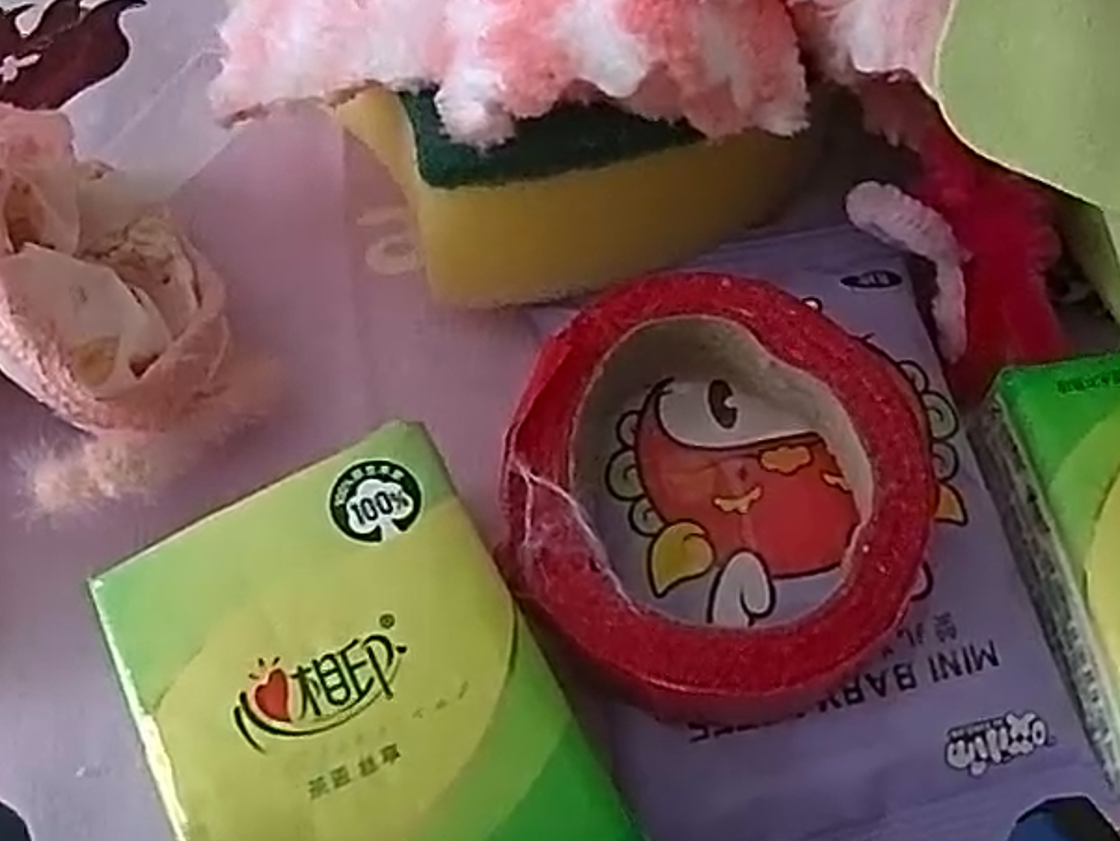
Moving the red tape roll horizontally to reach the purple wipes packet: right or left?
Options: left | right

right

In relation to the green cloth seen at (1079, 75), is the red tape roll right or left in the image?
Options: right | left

left

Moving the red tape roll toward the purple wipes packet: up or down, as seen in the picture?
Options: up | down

down

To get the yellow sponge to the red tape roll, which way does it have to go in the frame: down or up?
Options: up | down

down

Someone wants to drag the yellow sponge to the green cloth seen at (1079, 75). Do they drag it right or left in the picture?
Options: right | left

right

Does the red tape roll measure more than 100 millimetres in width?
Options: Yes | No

No

